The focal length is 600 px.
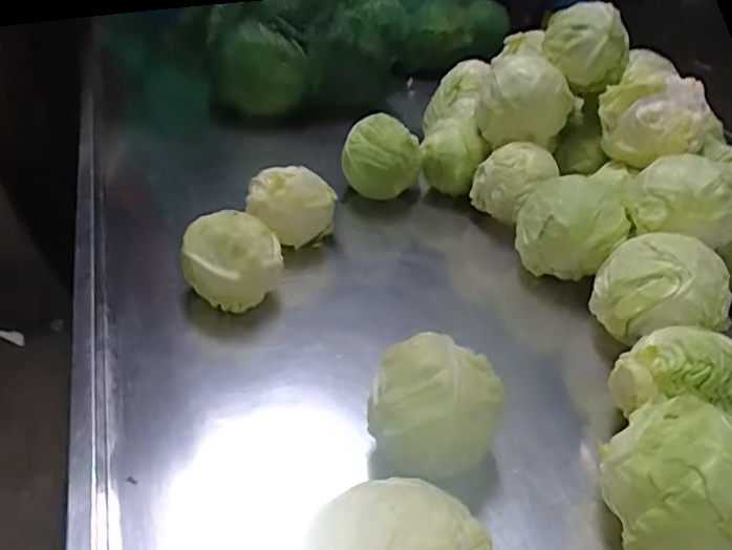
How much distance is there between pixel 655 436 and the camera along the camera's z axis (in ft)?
1.43

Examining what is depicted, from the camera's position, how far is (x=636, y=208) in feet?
2.23

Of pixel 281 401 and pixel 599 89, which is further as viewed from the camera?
pixel 599 89

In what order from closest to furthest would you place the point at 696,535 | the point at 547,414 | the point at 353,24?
1. the point at 696,535
2. the point at 547,414
3. the point at 353,24

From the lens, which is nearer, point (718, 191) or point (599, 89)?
point (718, 191)

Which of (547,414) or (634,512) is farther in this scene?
(547,414)

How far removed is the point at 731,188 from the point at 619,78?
0.23m

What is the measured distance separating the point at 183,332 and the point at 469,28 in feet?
2.99

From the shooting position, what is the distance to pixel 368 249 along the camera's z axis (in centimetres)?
79.2

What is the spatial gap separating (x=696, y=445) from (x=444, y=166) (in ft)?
1.74

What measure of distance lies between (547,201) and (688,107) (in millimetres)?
218

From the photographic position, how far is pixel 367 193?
835mm

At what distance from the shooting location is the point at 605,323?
25.64 inches

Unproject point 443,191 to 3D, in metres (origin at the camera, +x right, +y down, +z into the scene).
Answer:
(0.115, -0.124, 0.893)

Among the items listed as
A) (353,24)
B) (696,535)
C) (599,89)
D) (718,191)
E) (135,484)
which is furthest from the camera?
(353,24)

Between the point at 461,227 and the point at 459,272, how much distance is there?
0.06m

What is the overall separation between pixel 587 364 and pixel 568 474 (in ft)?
0.79

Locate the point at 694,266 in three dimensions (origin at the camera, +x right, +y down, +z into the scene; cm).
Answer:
(32.5, -0.9, 59.2)

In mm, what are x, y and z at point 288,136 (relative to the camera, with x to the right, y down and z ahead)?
(-126, -226, 982)

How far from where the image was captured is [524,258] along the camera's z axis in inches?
28.49

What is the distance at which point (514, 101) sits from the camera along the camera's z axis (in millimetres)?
759

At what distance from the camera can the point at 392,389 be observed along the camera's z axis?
472 mm

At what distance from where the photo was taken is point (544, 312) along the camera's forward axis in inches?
30.21
